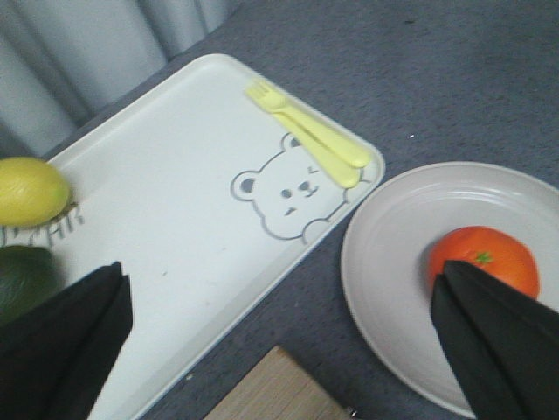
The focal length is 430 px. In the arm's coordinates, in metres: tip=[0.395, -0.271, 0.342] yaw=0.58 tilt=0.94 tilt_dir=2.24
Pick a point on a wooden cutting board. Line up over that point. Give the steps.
Wooden cutting board: at (276, 391)
Going straight down, the gripper lands at: (301, 410)
Offset right in the image ≈ -0.017 m
Offset up in the image ≈ 0.011 m
Image right, in the arm's axes = (cos(yaw), sin(yaw)) = (cos(0.58), sin(0.58)) = (0.836, 0.548)
Image up, in the arm's axes = (-sin(yaw), cos(yaw)) = (-0.548, 0.836)
Move = offset right × image right + offset up × image up = -0.017 × (0.836, 0.548) + 0.011 × (-0.548, 0.836) = (-0.020, 0.000) m
Goal = tip + move = (0.395, -0.271) + (-0.020, 0.000) = (0.375, -0.271) m
Distance to move = √((-0.020)² + 0.000²) = 0.02000 m
Lined up already (within 0.02 m)? 0.02000 ≥ 0.02, so no
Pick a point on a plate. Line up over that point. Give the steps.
Plate: at (431, 200)
Going straight down, the gripper lands at: (301, 410)
Offset right in the image ≈ 0.111 m
Offset up in the image ≈ 0.158 m
Image right, in the arm's axes = (cos(yaw), sin(yaw)) = (cos(0.58), sin(0.58)) = (0.836, 0.548)
Image up, in the arm's axes = (-sin(yaw), cos(yaw)) = (-0.548, 0.836)
Move = offset right × image right + offset up × image up = 0.111 × (0.836, 0.548) + 0.158 × (-0.548, 0.836) = (0.006, 0.193) m
Goal = tip + move = (0.395, -0.271) + (0.006, 0.193) = (0.401, -0.078) m
Distance to move = √(0.006² + 0.193²) = 0.193 m
Lined up already (within 0.02 m)? 0.193 ≥ 0.02, so no
